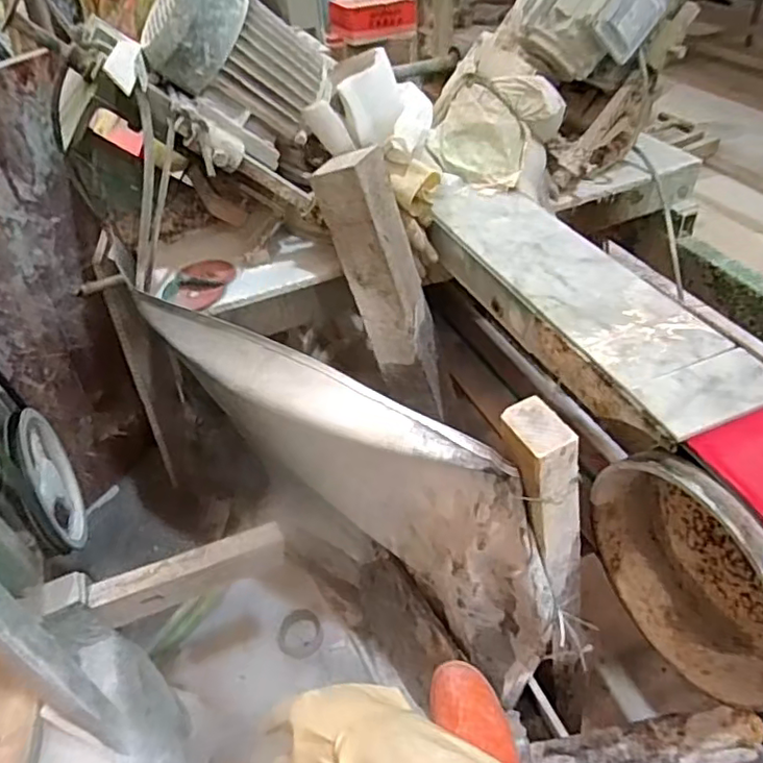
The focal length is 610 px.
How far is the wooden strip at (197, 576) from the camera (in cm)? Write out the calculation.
Edges: (92, 610), (284, 544)
True span: about 30.6 cm
Span in the image = sqrt((284 - 92)^2 + (610 - 544)^2) = 203 px
Depth = focal length * true span / span in the image = 610 * 30.6 / 203 = 92.0 cm
